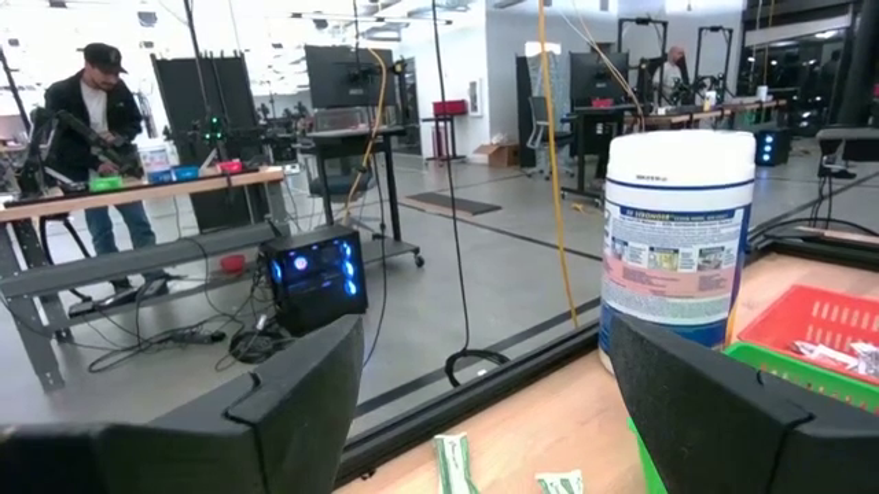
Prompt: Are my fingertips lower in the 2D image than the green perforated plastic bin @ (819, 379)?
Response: no

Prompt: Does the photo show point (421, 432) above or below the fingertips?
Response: below

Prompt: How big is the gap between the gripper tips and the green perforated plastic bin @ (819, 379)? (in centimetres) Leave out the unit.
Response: 32.0

